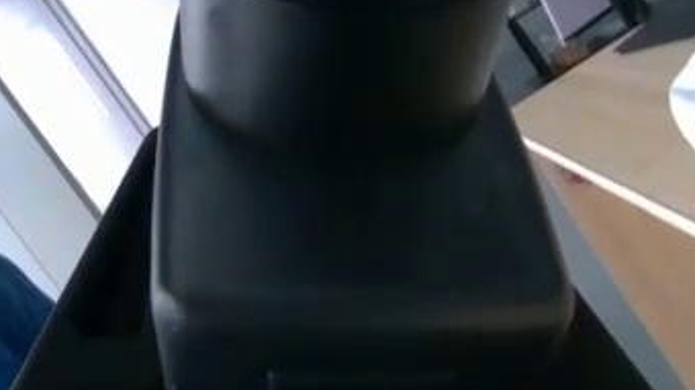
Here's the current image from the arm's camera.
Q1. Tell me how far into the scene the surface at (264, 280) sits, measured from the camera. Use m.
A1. The estimated depth of the surface at (264, 280) from the camera is 0.061 m.

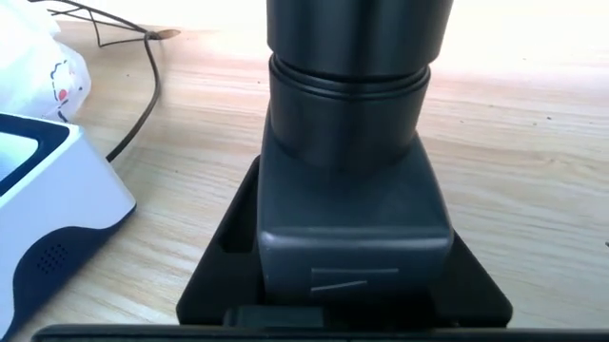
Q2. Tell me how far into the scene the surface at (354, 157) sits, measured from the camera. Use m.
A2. The estimated depth of the surface at (354, 157) from the camera is 0.069 m.

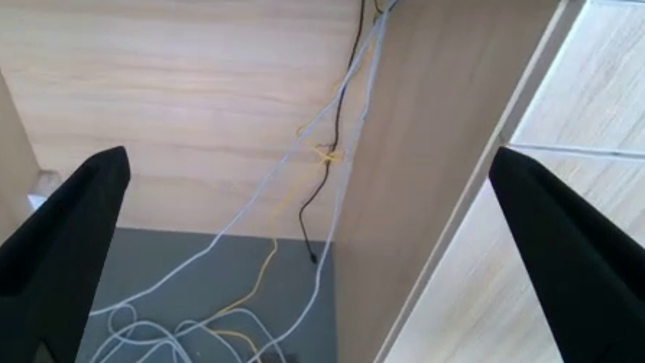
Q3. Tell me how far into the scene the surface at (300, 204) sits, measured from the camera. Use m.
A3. The estimated depth of the surface at (300, 204) from the camera is 1.179 m.

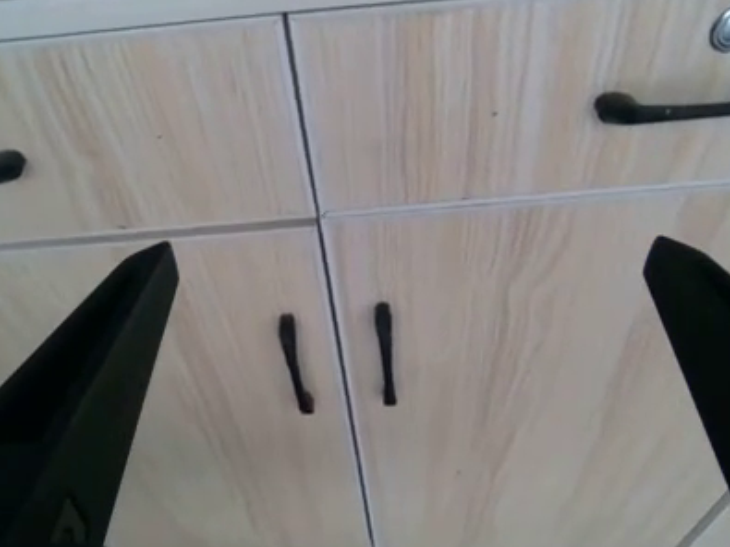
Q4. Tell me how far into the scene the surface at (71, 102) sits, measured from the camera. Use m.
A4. The estimated depth of the surface at (71, 102) from the camera is 0.301 m.

